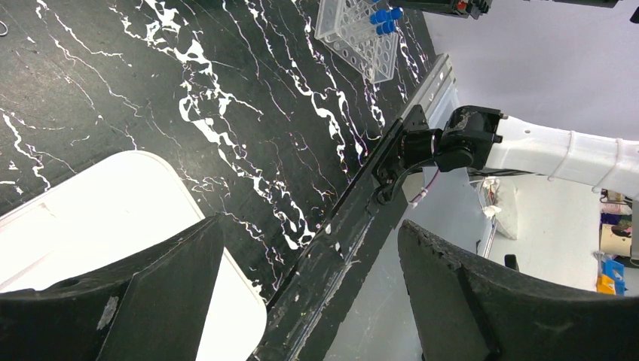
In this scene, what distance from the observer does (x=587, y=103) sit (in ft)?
2.03

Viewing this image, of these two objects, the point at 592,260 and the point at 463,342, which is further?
the point at 592,260

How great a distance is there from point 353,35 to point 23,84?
1.213 ft

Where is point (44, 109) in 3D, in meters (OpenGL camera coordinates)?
(-0.180, 0.050, -0.215)

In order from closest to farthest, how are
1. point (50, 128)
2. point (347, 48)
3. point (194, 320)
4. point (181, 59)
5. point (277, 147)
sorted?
point (194, 320), point (50, 128), point (181, 59), point (277, 147), point (347, 48)

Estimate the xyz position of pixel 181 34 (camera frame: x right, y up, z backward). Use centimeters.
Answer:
(-11.6, 13.1, -28.3)

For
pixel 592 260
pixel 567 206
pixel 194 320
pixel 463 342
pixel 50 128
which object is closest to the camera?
pixel 463 342

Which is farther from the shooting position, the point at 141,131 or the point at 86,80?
the point at 141,131

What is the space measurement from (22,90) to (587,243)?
10.295ft

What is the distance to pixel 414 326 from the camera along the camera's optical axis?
0.60 m

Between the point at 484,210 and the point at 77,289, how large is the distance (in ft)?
3.27

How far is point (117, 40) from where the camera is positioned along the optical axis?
9.70 inches

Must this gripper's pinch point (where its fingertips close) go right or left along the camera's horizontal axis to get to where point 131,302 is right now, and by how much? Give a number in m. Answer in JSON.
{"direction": "left", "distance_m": 0.040}

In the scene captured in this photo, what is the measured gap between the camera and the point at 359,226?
0.47m

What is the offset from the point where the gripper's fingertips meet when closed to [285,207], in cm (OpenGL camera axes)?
(-2.9, -1.0, -22.2)

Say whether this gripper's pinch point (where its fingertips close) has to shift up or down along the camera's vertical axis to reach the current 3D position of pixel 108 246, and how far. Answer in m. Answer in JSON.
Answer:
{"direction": "down", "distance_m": 0.029}

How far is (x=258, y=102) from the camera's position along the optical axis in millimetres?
343

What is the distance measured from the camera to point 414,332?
60.2cm

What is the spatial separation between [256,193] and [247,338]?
0.466 feet

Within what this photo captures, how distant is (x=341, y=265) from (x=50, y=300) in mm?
410

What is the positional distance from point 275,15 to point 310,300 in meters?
0.34

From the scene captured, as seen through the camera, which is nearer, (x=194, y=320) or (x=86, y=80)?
(x=194, y=320)

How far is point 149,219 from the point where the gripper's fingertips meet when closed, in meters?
0.17

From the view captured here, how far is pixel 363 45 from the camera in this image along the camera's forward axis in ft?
1.50

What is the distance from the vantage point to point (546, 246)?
252.8 centimetres

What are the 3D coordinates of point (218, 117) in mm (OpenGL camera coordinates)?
(-91, 63, -309)

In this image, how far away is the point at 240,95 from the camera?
32.7 cm
